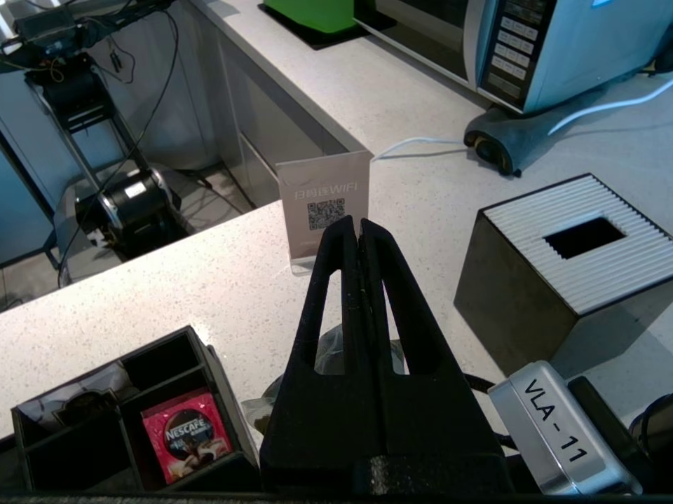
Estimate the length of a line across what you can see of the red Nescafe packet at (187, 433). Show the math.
True size: about 6.5 cm
Edge pixels: (153, 448), (221, 420)
Apparent size = sqrt((221 - 153)^2 + (448 - 420)^2) = 74 px
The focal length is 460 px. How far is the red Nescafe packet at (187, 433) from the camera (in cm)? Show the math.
Distance from the camera = focal length * true size / apparent size = 460 * 6.5 / 74 = 40.4 cm
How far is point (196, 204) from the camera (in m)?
1.631
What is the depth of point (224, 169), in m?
1.989
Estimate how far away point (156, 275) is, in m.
0.596
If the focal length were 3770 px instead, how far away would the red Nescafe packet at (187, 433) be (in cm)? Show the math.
Distance from the camera = focal length * true size / apparent size = 3770 * 6.5 / 74 = 331.1 cm
